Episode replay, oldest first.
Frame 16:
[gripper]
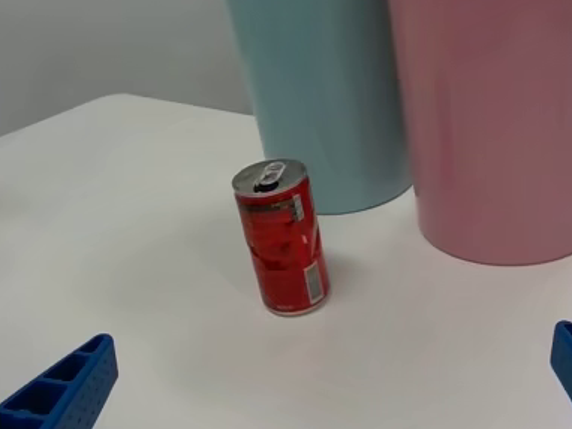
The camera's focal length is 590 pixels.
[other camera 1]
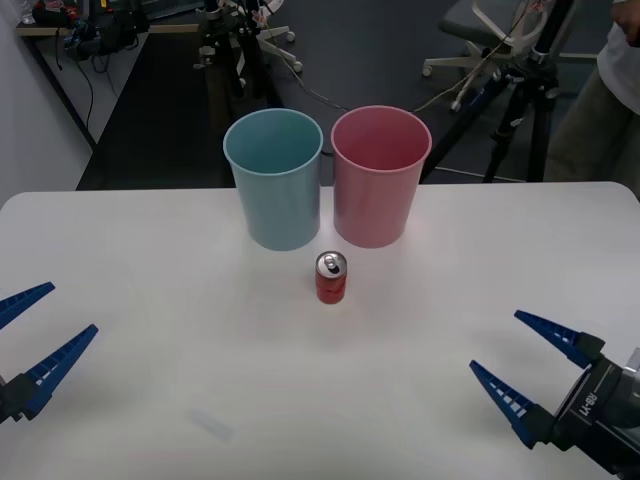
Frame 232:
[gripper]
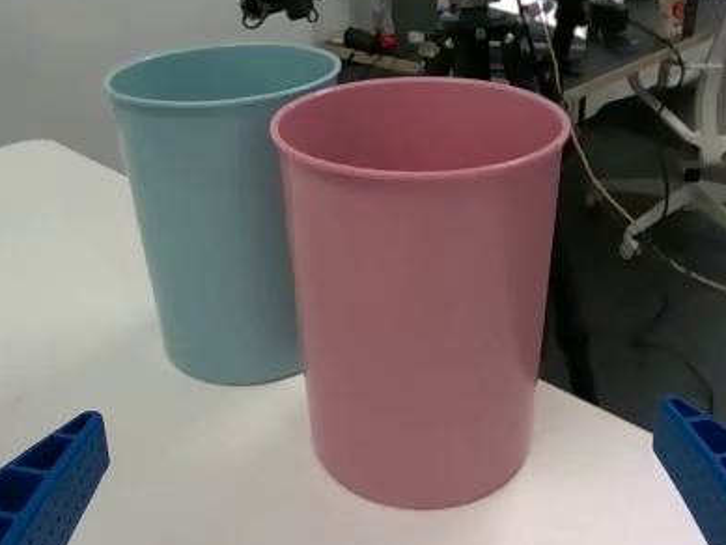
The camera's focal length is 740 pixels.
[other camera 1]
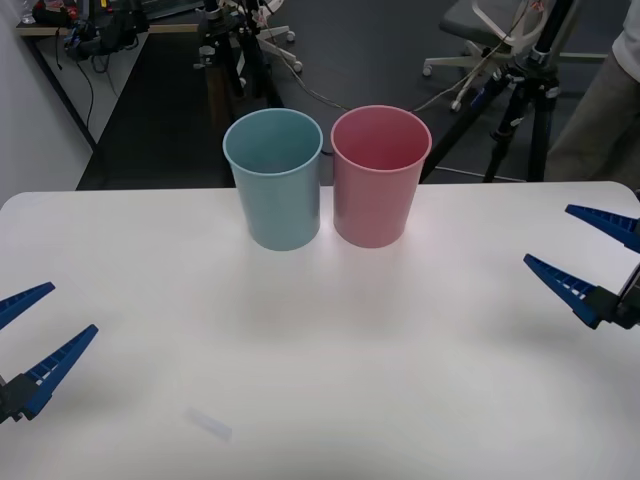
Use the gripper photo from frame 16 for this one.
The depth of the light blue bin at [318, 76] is 0.49 m.
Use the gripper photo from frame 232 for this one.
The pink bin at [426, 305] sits 0.37 m from the camera.
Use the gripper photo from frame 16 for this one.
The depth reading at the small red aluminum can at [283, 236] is 0.39 m.
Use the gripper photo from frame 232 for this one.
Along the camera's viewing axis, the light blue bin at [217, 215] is 0.48 m out.
